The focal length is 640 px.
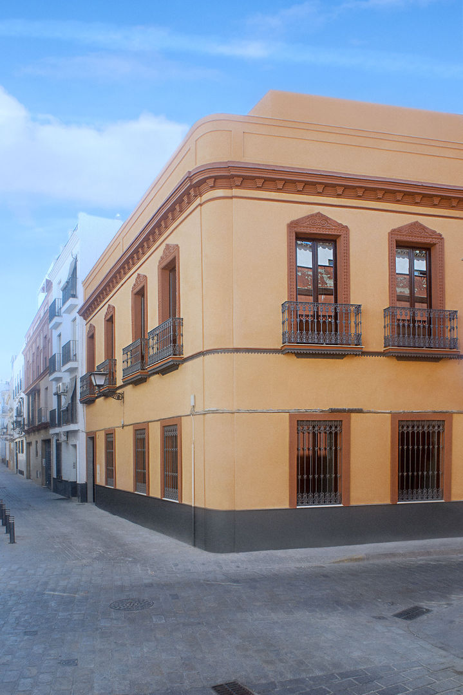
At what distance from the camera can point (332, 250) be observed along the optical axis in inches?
528

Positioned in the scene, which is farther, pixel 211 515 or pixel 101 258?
pixel 101 258

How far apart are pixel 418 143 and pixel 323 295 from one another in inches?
158

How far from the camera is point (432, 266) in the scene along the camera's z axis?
13852mm

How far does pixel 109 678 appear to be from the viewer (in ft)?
19.9

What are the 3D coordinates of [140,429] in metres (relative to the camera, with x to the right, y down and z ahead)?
(-2.49, 2.24, 17.47)

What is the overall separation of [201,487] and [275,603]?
428 cm

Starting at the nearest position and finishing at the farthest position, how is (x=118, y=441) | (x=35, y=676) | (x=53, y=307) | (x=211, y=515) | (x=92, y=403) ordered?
(x=35, y=676)
(x=211, y=515)
(x=118, y=441)
(x=92, y=403)
(x=53, y=307)

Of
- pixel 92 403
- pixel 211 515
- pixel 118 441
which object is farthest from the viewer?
pixel 92 403

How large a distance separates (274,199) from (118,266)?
764 centimetres

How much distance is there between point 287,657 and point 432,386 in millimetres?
8107

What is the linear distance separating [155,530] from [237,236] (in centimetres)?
761

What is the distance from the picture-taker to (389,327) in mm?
13070

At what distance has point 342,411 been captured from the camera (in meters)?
12.8

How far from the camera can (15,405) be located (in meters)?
59.0

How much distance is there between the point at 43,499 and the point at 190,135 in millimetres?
19136

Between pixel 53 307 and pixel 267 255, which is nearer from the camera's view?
pixel 267 255

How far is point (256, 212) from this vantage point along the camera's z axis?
1267 cm

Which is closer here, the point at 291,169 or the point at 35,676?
the point at 35,676

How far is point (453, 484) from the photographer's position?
1333 cm

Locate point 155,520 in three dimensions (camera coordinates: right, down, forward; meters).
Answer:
(-1.86, 4.22, 15.66)

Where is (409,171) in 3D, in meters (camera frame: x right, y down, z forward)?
(3.80, -3.75, 13.66)

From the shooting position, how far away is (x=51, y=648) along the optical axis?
22.6 ft
